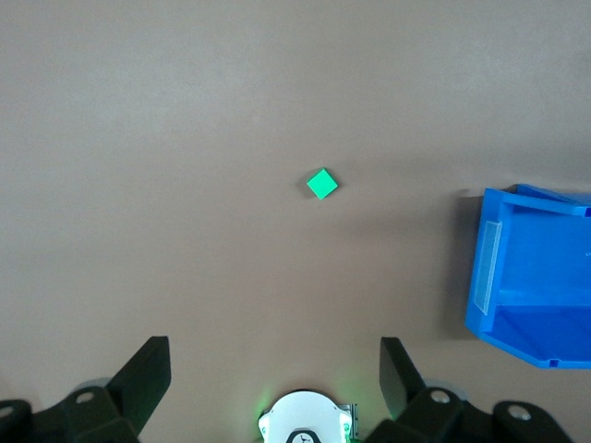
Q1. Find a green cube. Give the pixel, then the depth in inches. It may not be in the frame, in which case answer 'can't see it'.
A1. 321,183, 21.8 inches

